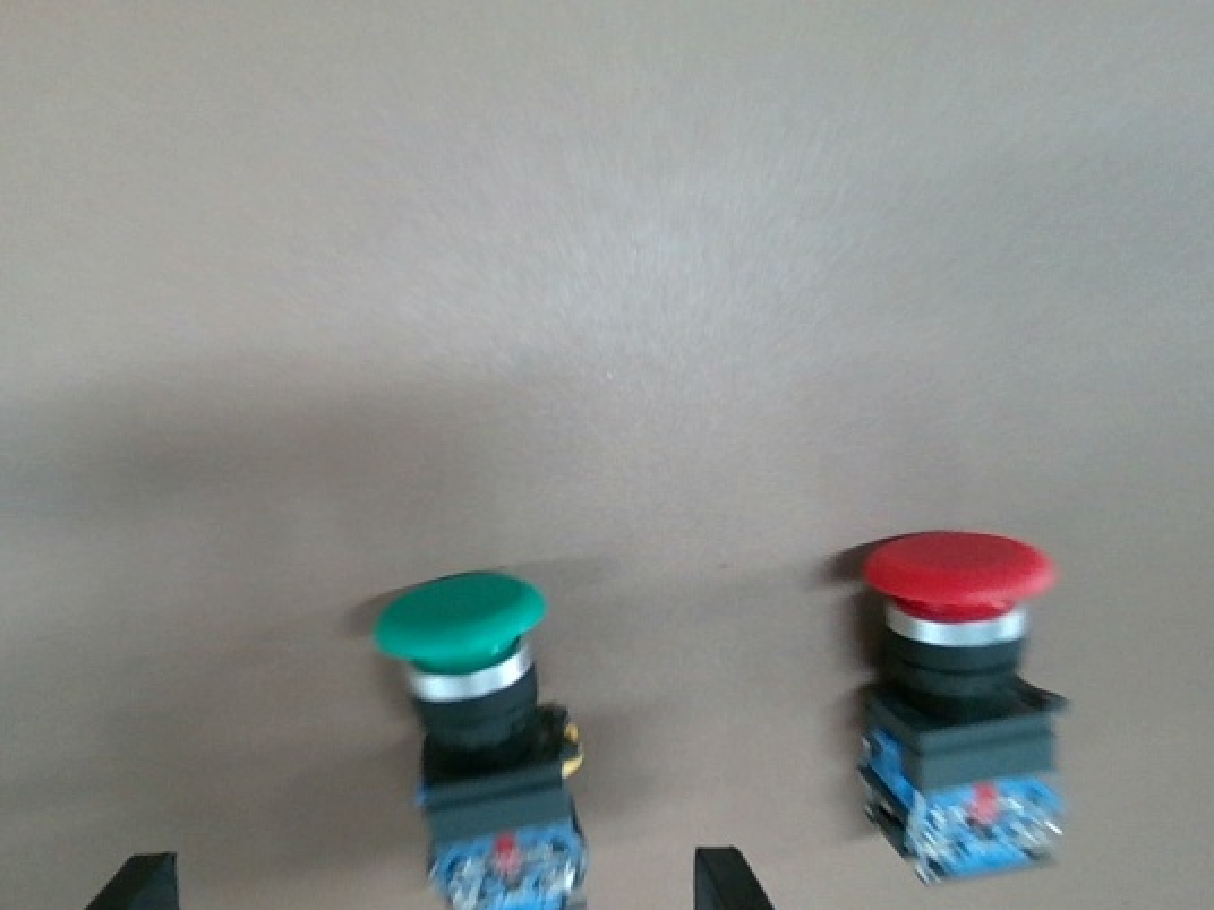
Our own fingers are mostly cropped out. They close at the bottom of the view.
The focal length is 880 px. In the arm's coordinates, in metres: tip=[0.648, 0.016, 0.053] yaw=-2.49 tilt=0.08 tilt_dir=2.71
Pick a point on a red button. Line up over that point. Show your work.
Red button: pixel (956, 682)
Spot straight below the gripper: (438, 801)
Gap right in the picture ≈ 0.115 m
Gap up in the picture ≈ 0.023 m
Picture right, in the arm's axes = (cos(yaw), sin(yaw)) = (cos(-2.49), sin(-2.49)) = (-0.795, -0.606)
Picture up, in the arm's axes = (-sin(yaw), cos(yaw)) = (0.606, -0.795)
Move = gap right × picture right + gap up × picture up = 0.115 × (-0.795, -0.606) + 0.023 × (0.606, -0.795) = (-0.077, -0.088) m
Goal = tip + move = (0.648, 0.016) + (-0.077, -0.088) = (0.571, -0.072) m
Distance to move = √((-0.077)² + (-0.088)²) = 0.117 m
Lined up before the move (within 0.02 m)? 0.117 ≥ 0.02, so no
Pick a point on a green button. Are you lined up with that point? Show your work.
Green button: pixel (467, 734)
Spot straight below the gripper: (438, 801)
Gap right in the picture ≈ 0.007 m
Gap up in the picture ≈ 0.014 m
Picture right, in the arm's axes = (cos(yaw), sin(yaw)) = (cos(-2.49), sin(-2.49)) = (-0.795, -0.606)
Picture up, in the arm's axes = (-sin(yaw), cos(yaw)) = (0.606, -0.795)
Move = gap right × picture right + gap up × picture up = 0.007 × (-0.795, -0.606) + 0.014 × (0.606, -0.795) = (0.003, -0.015) m
Goal = tip + move = (0.648, 0.016) + (0.003, -0.015) = (0.651, 0.001) m
Distance to move = √(0.003² + (-0.015)²) = 0.015 m
Lined up (within 0.02 m)? 0.015 < 0.02, so yes
